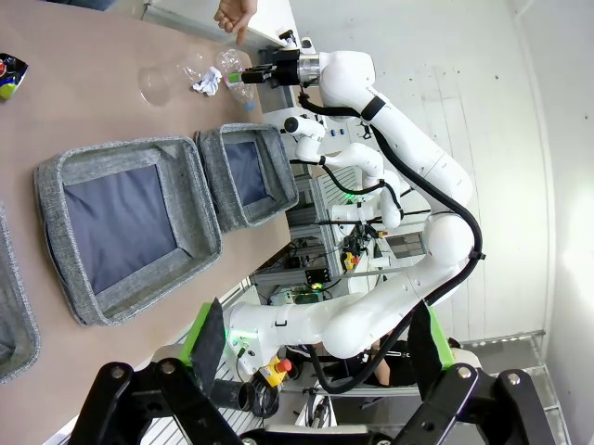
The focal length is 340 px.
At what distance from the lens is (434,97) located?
7.760ft

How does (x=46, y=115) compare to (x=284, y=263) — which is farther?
(x=284, y=263)

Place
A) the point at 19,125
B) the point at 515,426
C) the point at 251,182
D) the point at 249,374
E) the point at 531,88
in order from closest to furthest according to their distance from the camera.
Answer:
the point at 515,426
the point at 19,125
the point at 251,182
the point at 249,374
the point at 531,88

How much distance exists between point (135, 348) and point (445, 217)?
0.60 meters

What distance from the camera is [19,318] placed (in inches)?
9.99

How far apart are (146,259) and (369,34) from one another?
8.426 feet

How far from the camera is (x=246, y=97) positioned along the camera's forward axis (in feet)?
2.83

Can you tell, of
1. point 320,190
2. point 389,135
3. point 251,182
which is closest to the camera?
point 389,135

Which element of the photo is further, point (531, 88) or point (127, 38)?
point (531, 88)

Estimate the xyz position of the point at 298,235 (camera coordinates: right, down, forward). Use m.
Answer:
(-0.014, 0.053, 2.022)

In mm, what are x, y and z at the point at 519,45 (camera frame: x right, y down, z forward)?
(1746, -1450, 2010)

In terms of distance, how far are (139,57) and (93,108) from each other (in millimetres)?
165

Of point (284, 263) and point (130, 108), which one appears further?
point (284, 263)

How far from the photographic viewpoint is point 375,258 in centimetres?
232.0

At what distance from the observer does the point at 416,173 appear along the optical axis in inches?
25.18

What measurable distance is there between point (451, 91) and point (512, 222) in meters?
1.18

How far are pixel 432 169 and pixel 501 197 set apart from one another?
225.0 cm

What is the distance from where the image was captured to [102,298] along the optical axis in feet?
1.36

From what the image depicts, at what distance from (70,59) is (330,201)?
5.098ft

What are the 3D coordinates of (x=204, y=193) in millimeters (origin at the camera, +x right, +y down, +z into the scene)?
(-168, -59, 573)

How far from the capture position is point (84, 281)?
329 millimetres

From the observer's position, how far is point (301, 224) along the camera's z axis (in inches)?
79.32

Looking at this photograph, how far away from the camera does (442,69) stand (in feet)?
7.48
